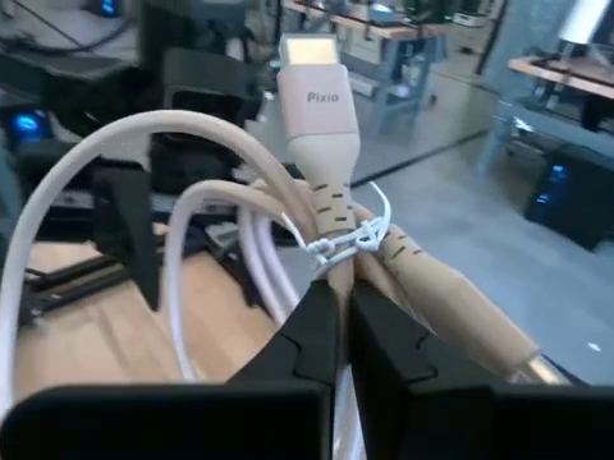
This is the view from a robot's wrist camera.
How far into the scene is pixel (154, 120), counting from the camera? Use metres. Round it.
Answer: The depth is 0.13 metres.
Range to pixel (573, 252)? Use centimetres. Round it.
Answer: About 249 centimetres.
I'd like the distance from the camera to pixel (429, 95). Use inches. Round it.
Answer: Roughly 188 inches from the viewpoint.
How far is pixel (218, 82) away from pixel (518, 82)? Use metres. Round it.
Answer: 3.23 metres or so.
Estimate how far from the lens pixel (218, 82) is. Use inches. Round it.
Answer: Around 9 inches.
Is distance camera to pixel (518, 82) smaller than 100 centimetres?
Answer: no
